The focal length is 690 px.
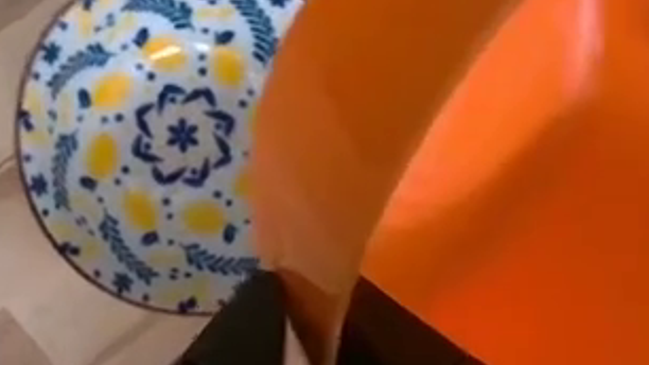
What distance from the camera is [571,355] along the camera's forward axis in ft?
0.50

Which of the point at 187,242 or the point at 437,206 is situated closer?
the point at 437,206

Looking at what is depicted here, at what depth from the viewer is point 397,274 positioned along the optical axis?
5.74 inches

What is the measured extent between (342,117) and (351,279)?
2.1 cm

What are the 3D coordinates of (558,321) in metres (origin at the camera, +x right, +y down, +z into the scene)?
(0.050, 0.030, 0.155)

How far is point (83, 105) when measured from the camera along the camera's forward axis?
9.83 inches

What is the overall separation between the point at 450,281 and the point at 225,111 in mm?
148

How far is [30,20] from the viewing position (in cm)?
26.0

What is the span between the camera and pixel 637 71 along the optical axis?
0.510ft

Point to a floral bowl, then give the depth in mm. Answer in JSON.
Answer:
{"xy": [168, 134], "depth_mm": 271}

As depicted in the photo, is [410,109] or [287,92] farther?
[287,92]

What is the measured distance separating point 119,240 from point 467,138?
14.9 centimetres

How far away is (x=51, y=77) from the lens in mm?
224

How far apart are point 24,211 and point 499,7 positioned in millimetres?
236

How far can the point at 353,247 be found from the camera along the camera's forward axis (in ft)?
0.25

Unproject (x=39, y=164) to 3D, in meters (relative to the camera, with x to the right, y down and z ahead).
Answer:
(-0.095, -0.006, 0.220)

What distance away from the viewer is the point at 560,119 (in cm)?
16.0

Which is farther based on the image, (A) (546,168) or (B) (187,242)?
(B) (187,242)
